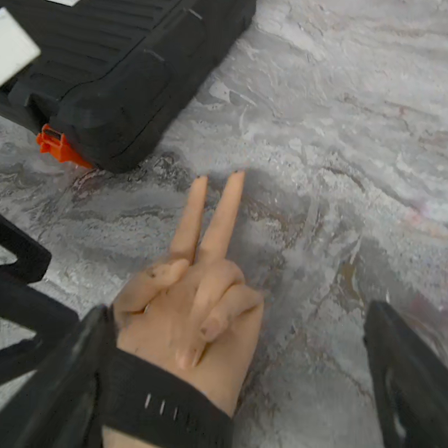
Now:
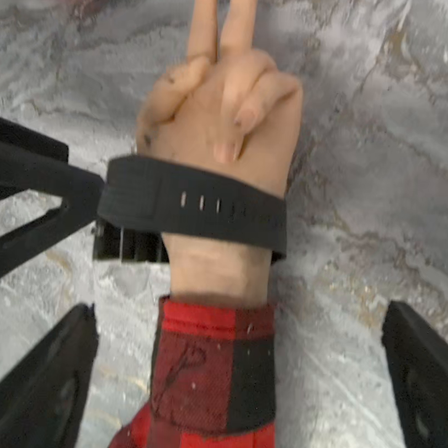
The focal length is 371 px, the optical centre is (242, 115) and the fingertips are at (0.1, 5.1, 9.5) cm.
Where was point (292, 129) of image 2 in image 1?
[250, 344]
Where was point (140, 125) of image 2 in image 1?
[113, 312]
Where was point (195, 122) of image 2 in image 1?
[163, 320]
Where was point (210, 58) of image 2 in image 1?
[189, 260]
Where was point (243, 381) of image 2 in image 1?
out of view
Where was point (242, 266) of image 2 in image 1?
out of view
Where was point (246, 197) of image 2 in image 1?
[199, 411]
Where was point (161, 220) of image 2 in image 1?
[124, 419]
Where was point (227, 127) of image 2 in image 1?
[192, 331]
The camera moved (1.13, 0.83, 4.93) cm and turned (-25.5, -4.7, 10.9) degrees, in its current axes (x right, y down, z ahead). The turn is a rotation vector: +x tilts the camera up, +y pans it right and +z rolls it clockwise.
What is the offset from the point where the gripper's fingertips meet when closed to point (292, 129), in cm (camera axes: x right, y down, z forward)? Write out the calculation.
Same point in image 1: (250, 344)
Lens distortion: small, but non-square pixels can throw off triangulation
Depth: about 19.7 cm
Right of the camera = (x - centre x) * depth / focal length = (292 - 242) * 19.7 / 371 = 2.7 cm
Down from the camera = (y - centre y) * depth / focal length = (129 - 115) * 19.7 / 371 = 0.7 cm
From the fingertips = (right, down, depth) - fingertips = (2.7, 0.7, 19.7) - (0.1, 5.1, 9.5) = (2.6, -4.4, 10.2) cm
Between the fingers? no
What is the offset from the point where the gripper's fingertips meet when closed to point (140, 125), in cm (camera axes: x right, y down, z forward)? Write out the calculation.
Same point in image 1: (113, 312)
Lens distortion: small, but non-square pixels can throw off triangulation
Depth: about 20.4 cm
Right of the camera = (x - centre x) * depth / focal length = (140 - 242) * 20.4 / 371 = -5.6 cm
Down from the camera = (y - centre y) * depth / focal length = (125 - 115) * 20.4 / 371 = 0.5 cm
From the fingertips = (right, down, depth) - fingertips = (-5.6, 0.5, 20.4) - (0.1, 5.1, 9.5) = (-5.7, -4.6, 10.9) cm
Between the fingers? no
